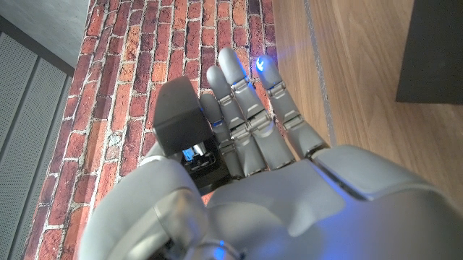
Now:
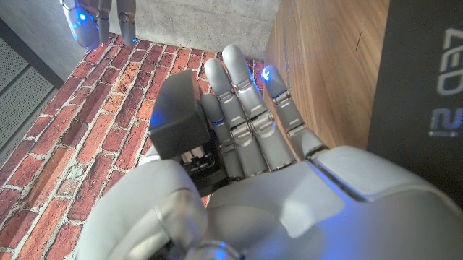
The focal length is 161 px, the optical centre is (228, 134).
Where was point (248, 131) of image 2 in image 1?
moved
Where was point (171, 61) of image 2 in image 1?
[170, 15]
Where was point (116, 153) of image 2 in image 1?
[143, 117]
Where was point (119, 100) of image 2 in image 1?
[131, 68]
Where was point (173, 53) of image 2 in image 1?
[170, 5]
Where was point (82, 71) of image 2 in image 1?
[89, 47]
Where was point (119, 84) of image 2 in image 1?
[126, 52]
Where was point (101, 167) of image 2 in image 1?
[134, 132]
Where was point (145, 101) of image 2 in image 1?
[156, 64]
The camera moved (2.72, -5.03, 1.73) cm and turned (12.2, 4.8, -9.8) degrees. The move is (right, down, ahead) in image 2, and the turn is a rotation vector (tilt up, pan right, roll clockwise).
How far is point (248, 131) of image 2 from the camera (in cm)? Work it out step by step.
Match in image 1: it moved, so can't triangulate
Estimated depth: about 10.7 cm
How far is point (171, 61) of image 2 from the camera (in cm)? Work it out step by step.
Match in image 1: (170, 15)
Lens distortion: small, but non-square pixels can throw off triangulation
Estimated depth: about 80.6 cm
